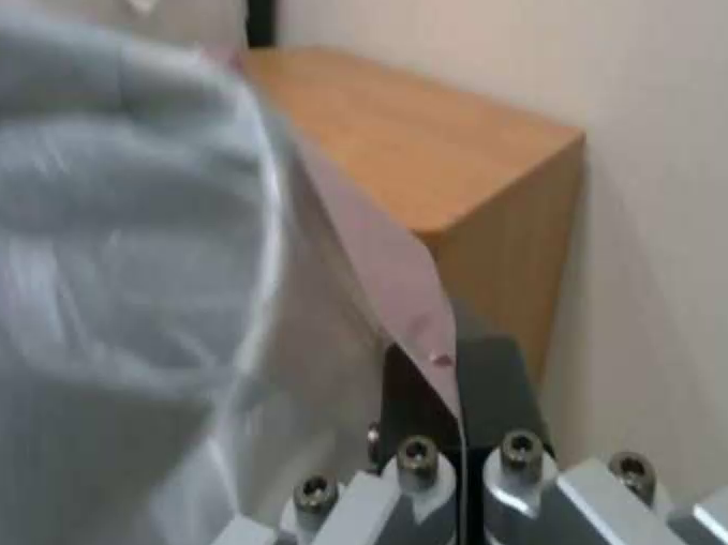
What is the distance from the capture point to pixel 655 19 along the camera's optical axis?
0.503m

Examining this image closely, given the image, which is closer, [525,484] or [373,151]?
[525,484]

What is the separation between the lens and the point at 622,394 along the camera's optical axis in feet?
2.024

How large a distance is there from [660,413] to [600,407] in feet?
0.231

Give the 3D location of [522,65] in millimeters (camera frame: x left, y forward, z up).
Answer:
(-186, 596, 182)

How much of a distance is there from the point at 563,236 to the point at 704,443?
0.246m

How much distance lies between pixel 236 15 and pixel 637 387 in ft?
2.129

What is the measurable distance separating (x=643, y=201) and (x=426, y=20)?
31.1 cm

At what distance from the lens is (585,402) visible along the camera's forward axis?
650 mm

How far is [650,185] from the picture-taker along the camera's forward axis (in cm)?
54.1

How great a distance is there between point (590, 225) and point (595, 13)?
17.7 centimetres

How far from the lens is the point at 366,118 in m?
0.491

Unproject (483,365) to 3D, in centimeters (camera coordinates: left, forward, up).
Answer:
(-2.7, 11.5, -1.6)

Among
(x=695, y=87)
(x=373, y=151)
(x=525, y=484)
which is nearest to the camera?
(x=525, y=484)

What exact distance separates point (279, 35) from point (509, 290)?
515mm

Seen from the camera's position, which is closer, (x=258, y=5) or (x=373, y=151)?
(x=373, y=151)

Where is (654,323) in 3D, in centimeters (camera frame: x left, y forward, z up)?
(-33.5, 57.3, -4.4)

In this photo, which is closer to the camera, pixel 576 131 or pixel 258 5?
pixel 576 131

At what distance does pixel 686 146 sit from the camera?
51.1 centimetres

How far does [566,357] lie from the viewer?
0.651 m

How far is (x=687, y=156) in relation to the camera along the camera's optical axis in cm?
51.2

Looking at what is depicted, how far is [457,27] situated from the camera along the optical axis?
634 mm

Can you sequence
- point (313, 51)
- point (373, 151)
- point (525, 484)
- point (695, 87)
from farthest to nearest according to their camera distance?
point (313, 51), point (695, 87), point (373, 151), point (525, 484)
